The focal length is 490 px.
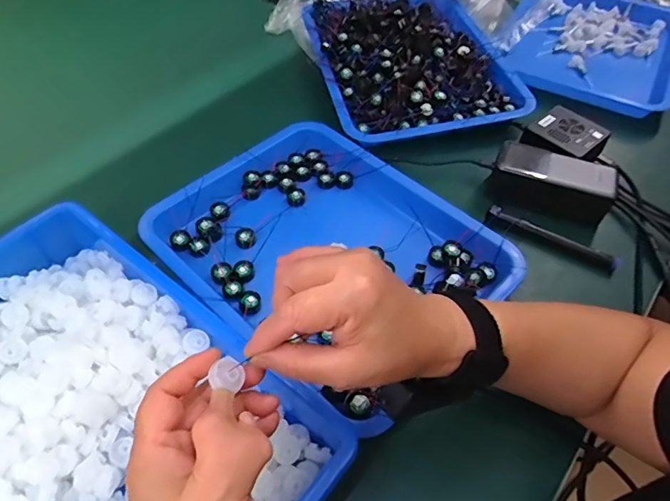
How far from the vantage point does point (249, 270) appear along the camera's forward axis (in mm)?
497

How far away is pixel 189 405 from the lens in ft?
0.926

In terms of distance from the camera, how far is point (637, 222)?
1.820ft

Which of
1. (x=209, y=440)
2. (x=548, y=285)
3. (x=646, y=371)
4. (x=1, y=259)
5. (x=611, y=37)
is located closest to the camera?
(x=209, y=440)

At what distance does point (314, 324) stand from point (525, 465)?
257 mm

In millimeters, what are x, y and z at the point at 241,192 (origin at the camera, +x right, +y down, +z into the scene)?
(-107, -67, 560)

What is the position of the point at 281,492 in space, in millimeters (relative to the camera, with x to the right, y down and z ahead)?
(-39, 176, 353)

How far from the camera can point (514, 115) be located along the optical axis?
625 mm

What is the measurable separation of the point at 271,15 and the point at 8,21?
0.442 meters

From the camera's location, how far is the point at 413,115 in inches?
25.31

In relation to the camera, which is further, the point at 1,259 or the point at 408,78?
the point at 408,78

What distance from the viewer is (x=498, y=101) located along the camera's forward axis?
66.3cm

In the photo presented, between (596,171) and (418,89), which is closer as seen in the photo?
(596,171)

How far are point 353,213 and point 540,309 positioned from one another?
24.7 centimetres

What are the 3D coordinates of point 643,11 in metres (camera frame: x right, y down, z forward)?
(0.557, -0.432, 0.877)

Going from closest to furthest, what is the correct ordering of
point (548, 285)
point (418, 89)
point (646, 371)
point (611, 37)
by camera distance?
1. point (646, 371)
2. point (548, 285)
3. point (418, 89)
4. point (611, 37)

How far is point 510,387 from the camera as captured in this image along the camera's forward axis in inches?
14.63

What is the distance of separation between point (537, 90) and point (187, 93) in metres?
0.566

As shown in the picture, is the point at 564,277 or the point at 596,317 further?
the point at 564,277

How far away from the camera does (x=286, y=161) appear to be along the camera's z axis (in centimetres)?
59.7

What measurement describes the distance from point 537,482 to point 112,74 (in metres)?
0.850

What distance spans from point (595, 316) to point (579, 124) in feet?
1.086

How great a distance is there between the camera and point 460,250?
0.498 meters
